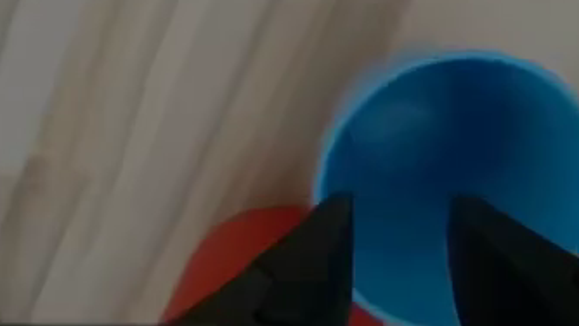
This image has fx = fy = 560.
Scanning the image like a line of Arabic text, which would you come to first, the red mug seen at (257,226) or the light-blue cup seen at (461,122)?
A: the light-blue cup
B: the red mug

A

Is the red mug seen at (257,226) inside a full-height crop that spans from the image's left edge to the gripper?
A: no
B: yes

B

